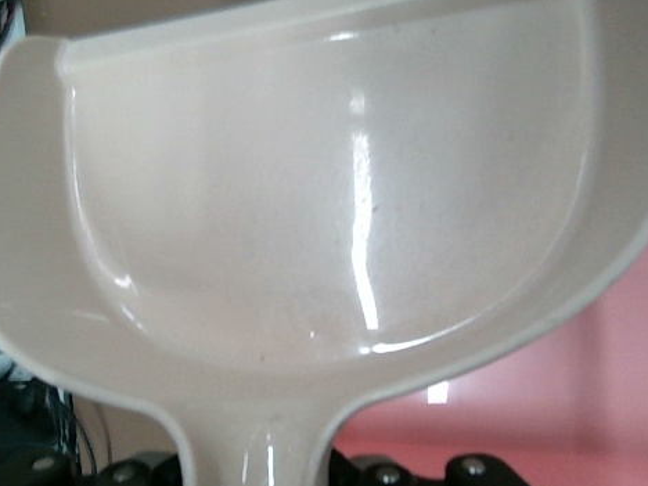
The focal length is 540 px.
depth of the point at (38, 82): 188 millimeters
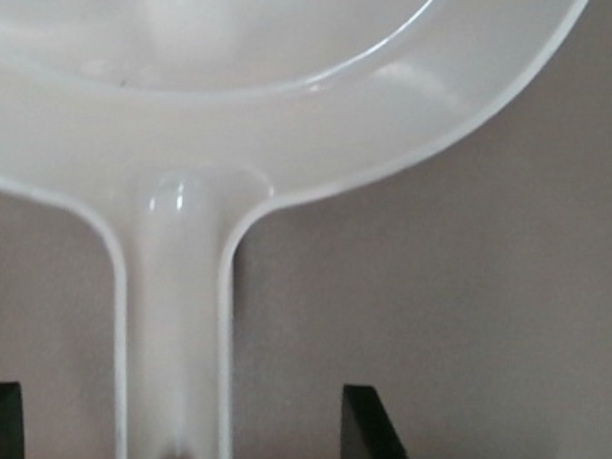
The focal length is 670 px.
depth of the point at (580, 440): 295 millimeters
